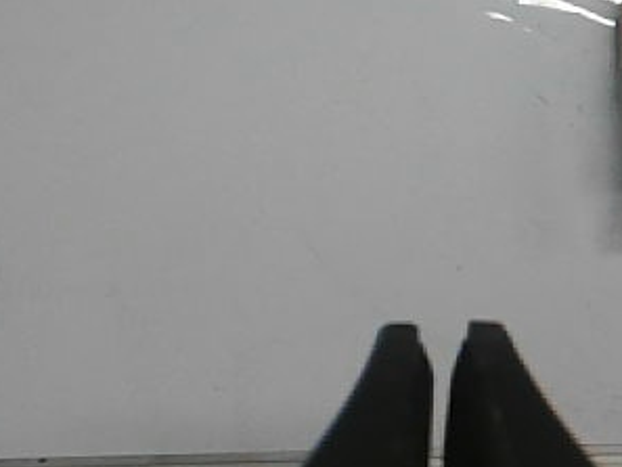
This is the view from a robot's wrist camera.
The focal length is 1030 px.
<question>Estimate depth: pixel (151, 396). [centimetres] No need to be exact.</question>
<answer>31</answer>
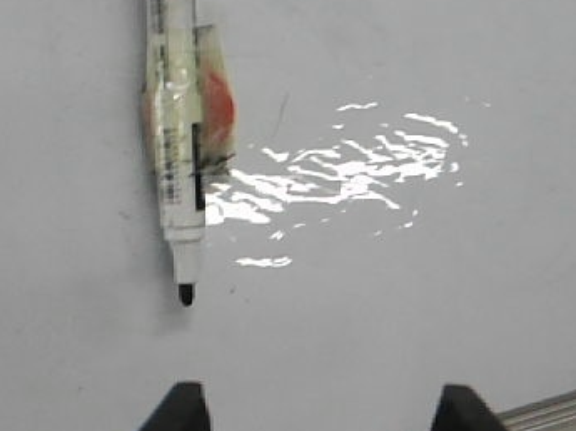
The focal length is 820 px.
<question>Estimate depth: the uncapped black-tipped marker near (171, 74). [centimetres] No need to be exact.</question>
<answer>25</answer>
